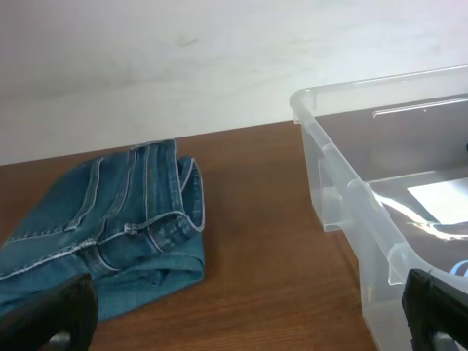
(1) Give the horizontal offset in the image from the fingertips to the container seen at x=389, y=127.
Solution: Right 16.3 centimetres
(2) How far must you still advance to be level with the container?
Solution: 29.4 centimetres
(3) Find the left/right offset of the dark blue garment seen at x=111, y=227 relative to the tips of the gripper.
Solution: Left 13.6 centimetres
(4) Measured only along the gripper's pointing direction, how far away from the fingertips is the dark blue garment seen at x=111, y=227?
Solution: 18.1 centimetres
